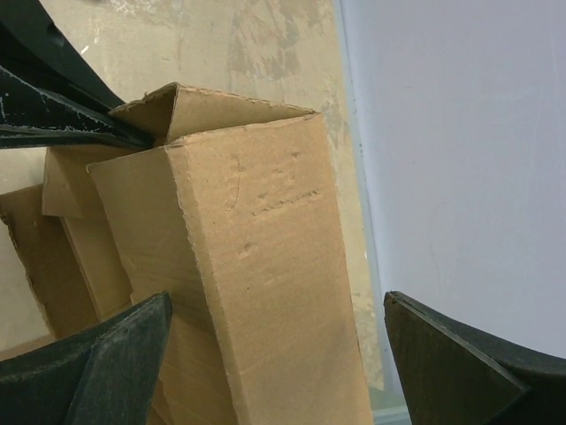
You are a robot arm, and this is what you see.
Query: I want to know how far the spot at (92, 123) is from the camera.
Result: 6.6 inches from the camera.
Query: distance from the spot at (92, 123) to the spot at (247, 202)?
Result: Around 3.4 inches, point to point.
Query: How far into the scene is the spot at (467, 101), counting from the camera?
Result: Approximately 17.7 inches.
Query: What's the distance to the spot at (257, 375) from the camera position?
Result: I'd estimate 5.5 inches.
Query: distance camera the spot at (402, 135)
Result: 20.6 inches or so.
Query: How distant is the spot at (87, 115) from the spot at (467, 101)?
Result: That's roughly 16.6 inches.
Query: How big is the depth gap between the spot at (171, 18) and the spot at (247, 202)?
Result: Depth difference is 10.2 inches.
